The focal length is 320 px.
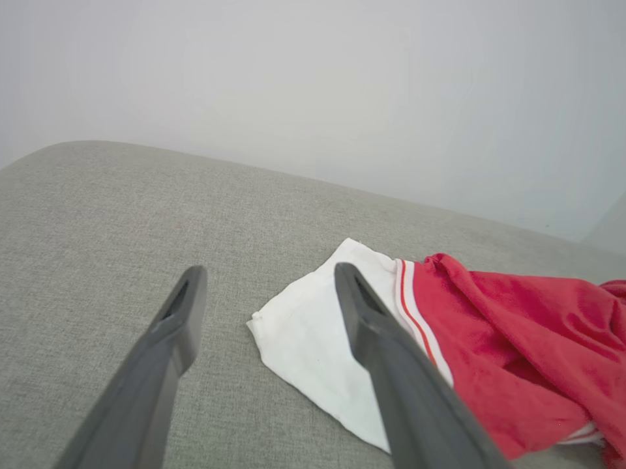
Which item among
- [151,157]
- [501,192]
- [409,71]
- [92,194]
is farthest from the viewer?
[501,192]

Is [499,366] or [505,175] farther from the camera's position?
[505,175]

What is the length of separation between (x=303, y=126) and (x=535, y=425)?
0.494 meters

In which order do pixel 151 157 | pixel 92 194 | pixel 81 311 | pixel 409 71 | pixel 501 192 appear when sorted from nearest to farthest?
pixel 81 311, pixel 92 194, pixel 151 157, pixel 409 71, pixel 501 192

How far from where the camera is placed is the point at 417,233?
1.220 ft

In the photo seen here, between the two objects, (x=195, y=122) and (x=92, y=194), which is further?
(x=195, y=122)

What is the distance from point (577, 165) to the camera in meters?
0.659

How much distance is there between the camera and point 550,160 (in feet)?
2.124

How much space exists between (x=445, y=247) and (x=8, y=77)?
719 mm

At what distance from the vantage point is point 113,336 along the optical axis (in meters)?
0.183

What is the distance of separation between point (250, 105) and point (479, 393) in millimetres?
497

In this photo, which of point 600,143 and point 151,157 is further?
point 600,143

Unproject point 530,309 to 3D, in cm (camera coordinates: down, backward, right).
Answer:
(5.6, -25.9, 16.2)

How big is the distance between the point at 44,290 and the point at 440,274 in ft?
1.002

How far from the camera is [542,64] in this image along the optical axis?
1.786ft

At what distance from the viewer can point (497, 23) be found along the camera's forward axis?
50.1cm

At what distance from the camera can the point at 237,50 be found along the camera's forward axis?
479mm

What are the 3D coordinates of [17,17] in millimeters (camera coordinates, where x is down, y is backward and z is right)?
(-339, -415, -455)

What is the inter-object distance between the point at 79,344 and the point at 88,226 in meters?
0.119

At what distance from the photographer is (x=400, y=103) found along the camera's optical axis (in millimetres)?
555

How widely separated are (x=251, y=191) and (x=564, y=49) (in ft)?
1.835

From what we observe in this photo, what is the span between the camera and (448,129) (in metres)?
0.591

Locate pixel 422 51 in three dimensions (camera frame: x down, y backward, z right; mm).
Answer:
(-287, -512, 170)
